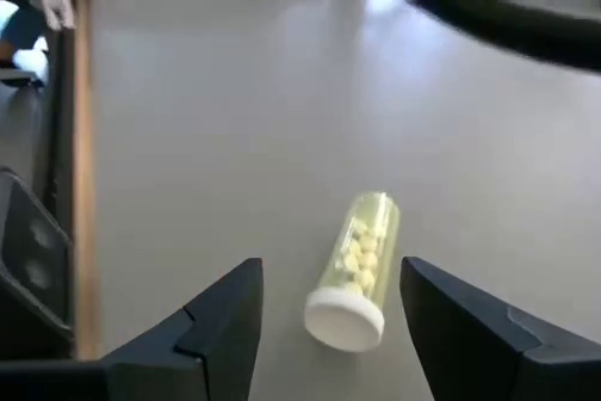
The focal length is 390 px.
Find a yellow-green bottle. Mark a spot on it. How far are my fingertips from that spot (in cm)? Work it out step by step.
Where the fingertips would meet: at (339, 281), depth ≈ 10.9 cm
Yellow-green bottle: at (355, 273), depth ≈ 13.4 cm
Forward = object depth − fingertip depth = 13.4 − 10.9 = 2.5 cm
Right of the fingertips ≈ 0.8 cm
Down from the fingertips ≈ 0.2 cm
Total distance = √(forward² + right² + down²) = √(2.5² + 0.8² + 0.2²) = 2.6 cm
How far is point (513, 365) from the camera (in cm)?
6.2
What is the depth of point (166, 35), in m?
0.344
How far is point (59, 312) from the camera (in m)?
0.123
